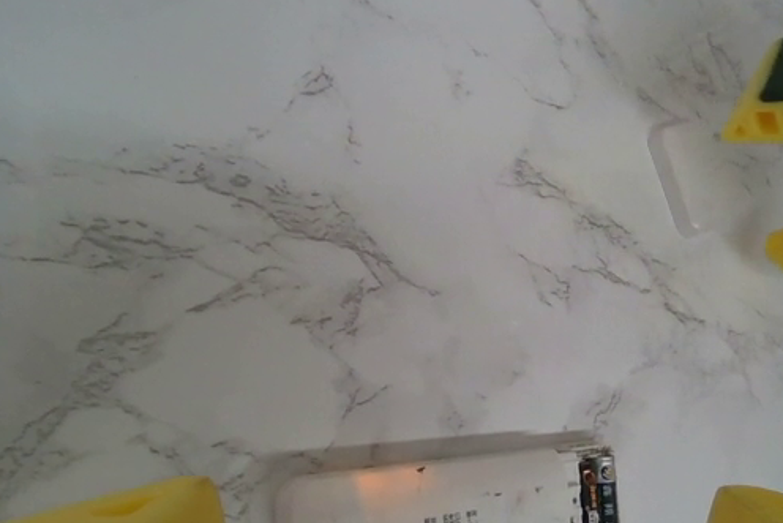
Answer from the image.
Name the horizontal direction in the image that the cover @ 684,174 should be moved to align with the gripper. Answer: left
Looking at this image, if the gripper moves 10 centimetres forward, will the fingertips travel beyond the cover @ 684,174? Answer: no
